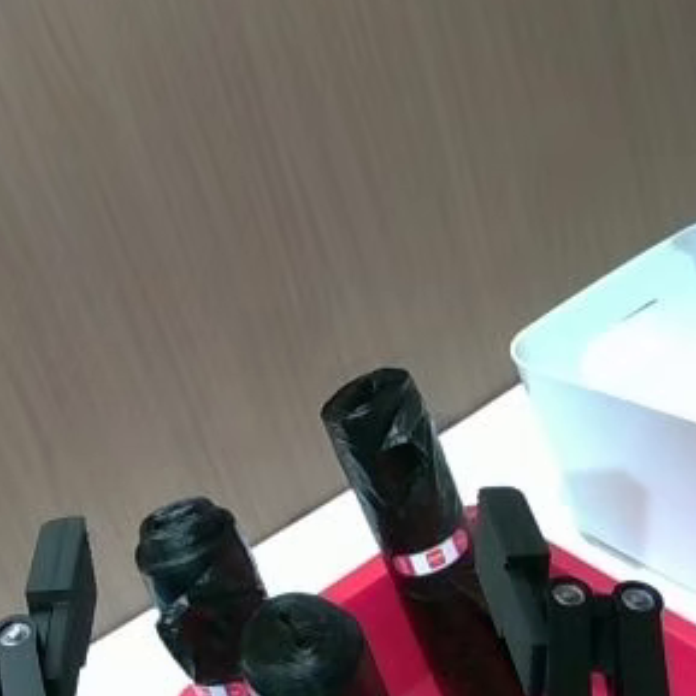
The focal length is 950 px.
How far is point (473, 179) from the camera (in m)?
0.652
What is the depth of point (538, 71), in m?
0.664
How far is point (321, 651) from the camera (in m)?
0.275
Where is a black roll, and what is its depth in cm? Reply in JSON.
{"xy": [307, 663], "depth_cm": 27.2}
